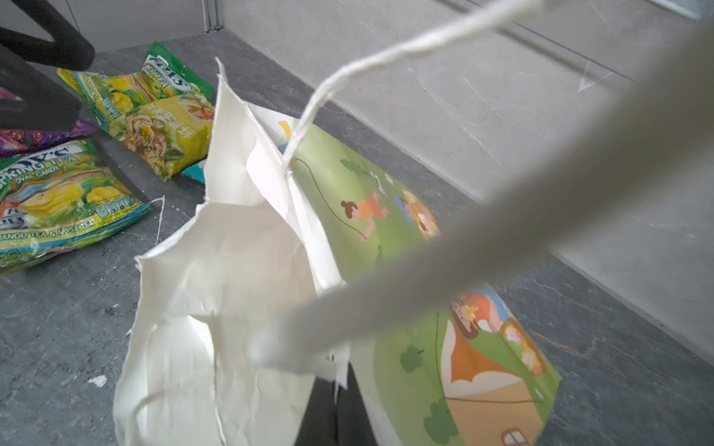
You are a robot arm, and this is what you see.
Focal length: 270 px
The surface at (543,168) — depth (millimetres)? -> Around 449 millimeters
Estimate the distance from the camera to the surface at (104,315). Report lengths in millimetres. -> Around 235 millimeters
For the surface at (601,286) and the surface at (217,29), whose distance to the camera is larger? -> The surface at (217,29)
How far would I have to move to get from the surface at (461,164) to the surface at (169,56) in a straight line (millimetres)? -> Around 550 millimeters
